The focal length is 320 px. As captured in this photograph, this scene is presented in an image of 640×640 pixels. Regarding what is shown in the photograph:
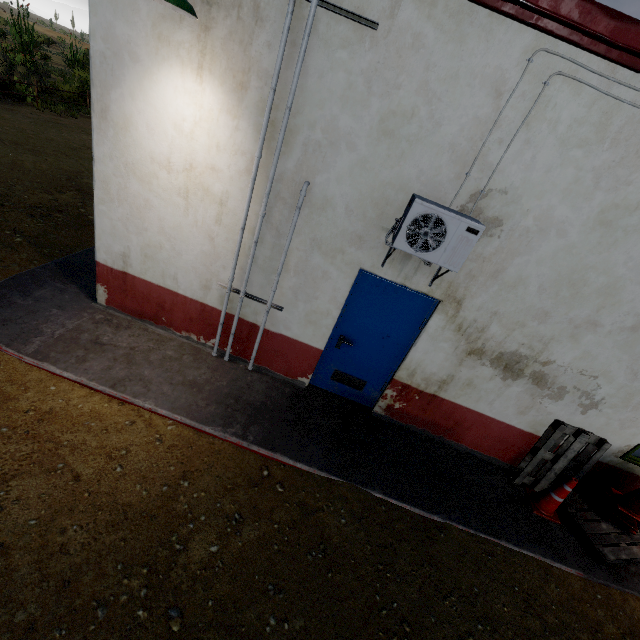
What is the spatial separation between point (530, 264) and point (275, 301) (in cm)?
322

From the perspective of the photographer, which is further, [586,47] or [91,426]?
[91,426]

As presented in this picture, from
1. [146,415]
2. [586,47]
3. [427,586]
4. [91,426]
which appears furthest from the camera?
[146,415]

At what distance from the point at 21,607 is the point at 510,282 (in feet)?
17.6

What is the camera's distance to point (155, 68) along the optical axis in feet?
11.3

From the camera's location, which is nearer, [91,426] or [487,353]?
[91,426]

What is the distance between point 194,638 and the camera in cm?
251

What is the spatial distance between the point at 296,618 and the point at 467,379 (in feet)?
11.3

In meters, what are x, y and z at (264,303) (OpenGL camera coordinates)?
(-0.79, 0.24, -4.57)

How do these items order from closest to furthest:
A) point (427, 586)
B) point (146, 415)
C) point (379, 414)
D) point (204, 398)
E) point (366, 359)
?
1. point (427, 586)
2. point (146, 415)
3. point (204, 398)
4. point (366, 359)
5. point (379, 414)

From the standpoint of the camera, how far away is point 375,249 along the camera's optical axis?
3961 mm

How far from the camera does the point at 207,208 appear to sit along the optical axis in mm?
4074

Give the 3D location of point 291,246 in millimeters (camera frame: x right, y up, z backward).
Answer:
(-367, 947, -4125)

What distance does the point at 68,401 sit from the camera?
376 centimetres

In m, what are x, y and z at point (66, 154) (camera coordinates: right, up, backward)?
(-7.93, 5.18, -10.02)

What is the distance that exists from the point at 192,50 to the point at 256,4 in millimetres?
788

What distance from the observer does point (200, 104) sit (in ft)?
11.6

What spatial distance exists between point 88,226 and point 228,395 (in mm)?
5531

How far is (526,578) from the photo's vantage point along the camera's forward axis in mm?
3830

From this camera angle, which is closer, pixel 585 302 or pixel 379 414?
pixel 585 302

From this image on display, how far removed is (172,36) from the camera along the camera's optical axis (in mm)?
3271

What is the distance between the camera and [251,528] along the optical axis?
129 inches

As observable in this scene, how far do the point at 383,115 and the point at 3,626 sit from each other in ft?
17.1
